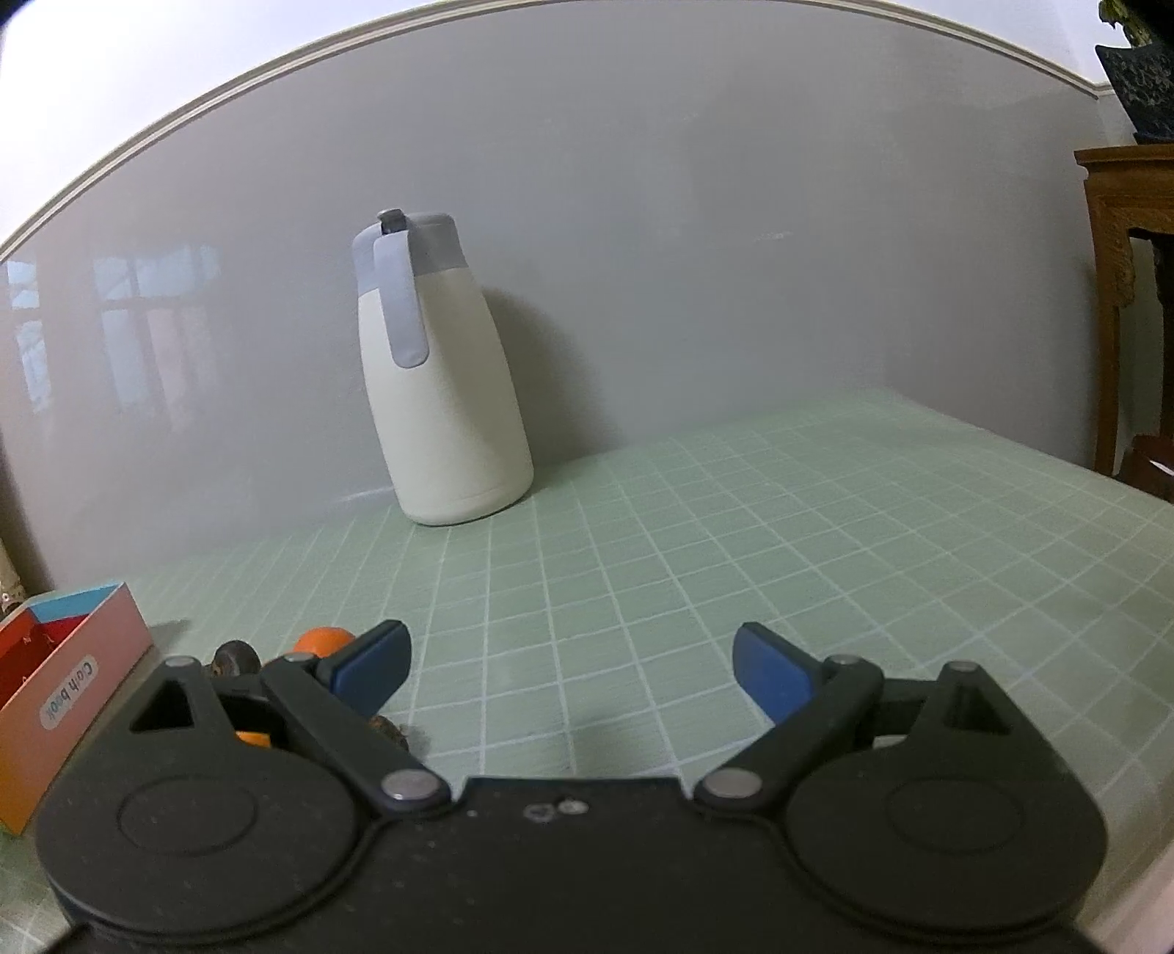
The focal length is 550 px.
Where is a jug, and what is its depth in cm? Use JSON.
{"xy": [441, 397], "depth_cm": 42.4}
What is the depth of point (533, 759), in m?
0.202
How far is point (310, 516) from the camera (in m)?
0.587
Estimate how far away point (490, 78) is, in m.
0.453
